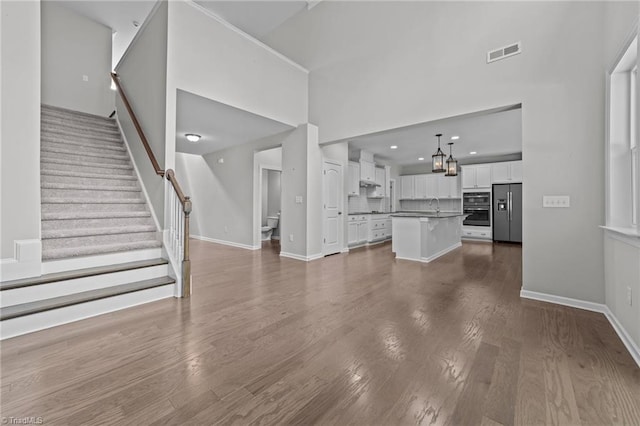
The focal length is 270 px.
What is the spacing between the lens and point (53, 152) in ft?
12.6

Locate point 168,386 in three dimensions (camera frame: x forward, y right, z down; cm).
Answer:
(154, -86, 98)

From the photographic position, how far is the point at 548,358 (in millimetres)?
1821

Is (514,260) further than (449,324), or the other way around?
(514,260)

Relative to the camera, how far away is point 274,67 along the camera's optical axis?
474cm

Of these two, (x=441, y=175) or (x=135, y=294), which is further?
(x=441, y=175)

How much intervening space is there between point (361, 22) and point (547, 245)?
423cm

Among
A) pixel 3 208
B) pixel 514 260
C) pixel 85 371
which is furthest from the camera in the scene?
pixel 514 260

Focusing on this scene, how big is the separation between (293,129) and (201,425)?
481 centimetres

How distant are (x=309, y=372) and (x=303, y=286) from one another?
5.83ft

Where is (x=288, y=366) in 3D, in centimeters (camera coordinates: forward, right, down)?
(173, -20, 98)

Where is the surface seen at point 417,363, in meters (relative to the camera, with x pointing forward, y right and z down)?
(1.77, 0.63, 0.97)

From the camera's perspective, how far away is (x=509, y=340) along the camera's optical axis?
6.77ft

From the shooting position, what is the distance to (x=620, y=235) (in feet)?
6.97

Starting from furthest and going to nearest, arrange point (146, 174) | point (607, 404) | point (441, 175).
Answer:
point (441, 175)
point (146, 174)
point (607, 404)

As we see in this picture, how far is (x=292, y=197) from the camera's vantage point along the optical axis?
5.39 metres

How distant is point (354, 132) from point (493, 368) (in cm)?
383

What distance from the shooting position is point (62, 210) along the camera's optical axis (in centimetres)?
322

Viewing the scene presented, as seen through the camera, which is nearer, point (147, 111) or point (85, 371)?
point (85, 371)

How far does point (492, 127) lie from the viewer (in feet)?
18.6

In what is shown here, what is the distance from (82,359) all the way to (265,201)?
23.0 ft

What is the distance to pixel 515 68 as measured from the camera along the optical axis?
309 cm

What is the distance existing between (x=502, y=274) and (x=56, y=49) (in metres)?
9.24
